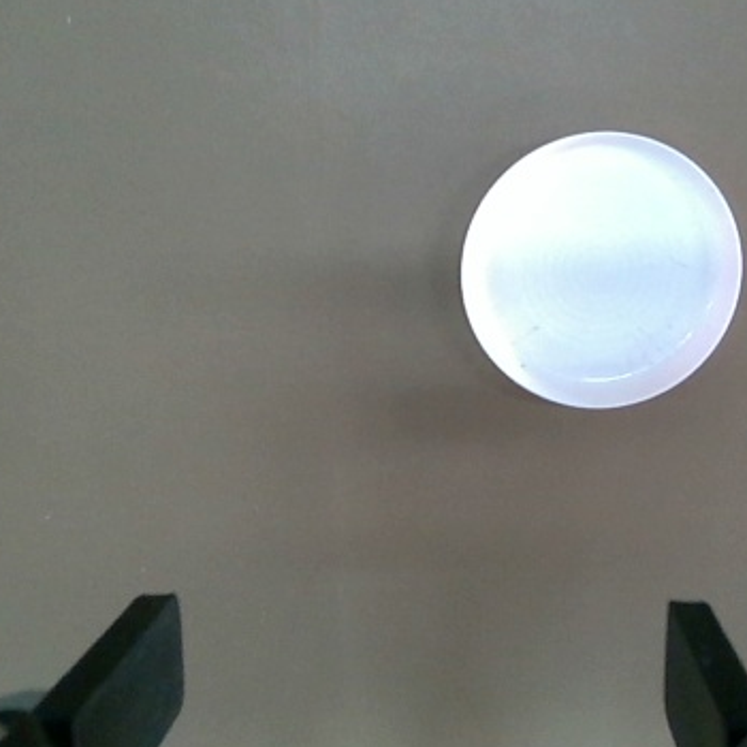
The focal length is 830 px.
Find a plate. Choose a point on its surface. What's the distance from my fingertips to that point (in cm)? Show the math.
Where the fingertips would meet: pixel (431, 619), depth ≈ 16.4 cm
Plate: pixel (600, 252), depth ≈ 55.4 cm
Ahead = object depth - fingertip depth = 55.4 - 16.4 = 39.0 cm
Right of the fingertips ≈ 8.8 cm
Down from the fingertips ≈ -10.4 cm
Total distance = sqrt(ahead^2 + right^2 + down^2) = sqrt(39.0^2 + 8.8^2 + (-10.4)^2) = 41.3 cm
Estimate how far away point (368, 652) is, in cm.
63.1
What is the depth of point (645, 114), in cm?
53.8
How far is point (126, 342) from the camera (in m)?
0.575
